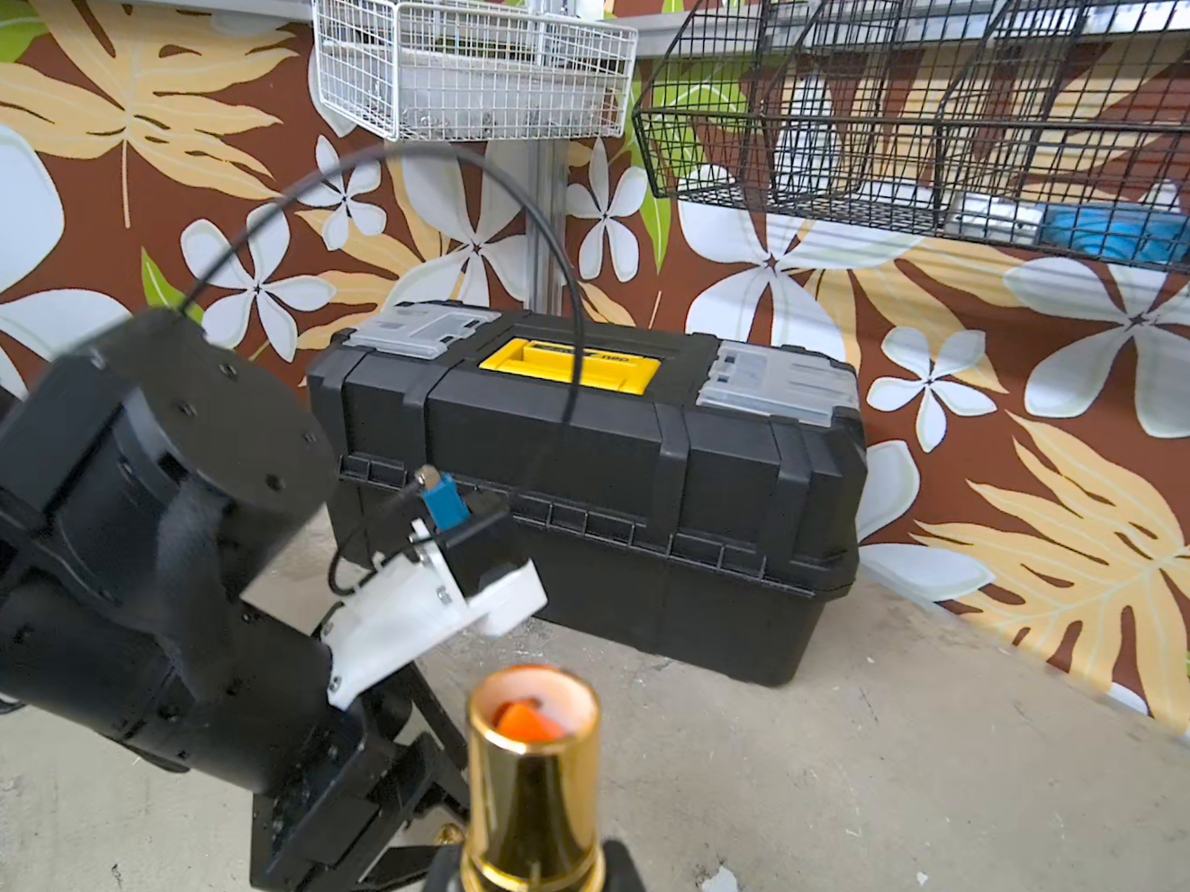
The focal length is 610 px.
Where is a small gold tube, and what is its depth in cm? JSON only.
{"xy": [530, 851], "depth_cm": 7.3}
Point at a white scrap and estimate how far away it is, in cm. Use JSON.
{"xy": [722, 885], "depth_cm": 32.9}
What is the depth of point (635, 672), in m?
0.45
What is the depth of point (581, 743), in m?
0.07
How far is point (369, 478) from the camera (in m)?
0.47
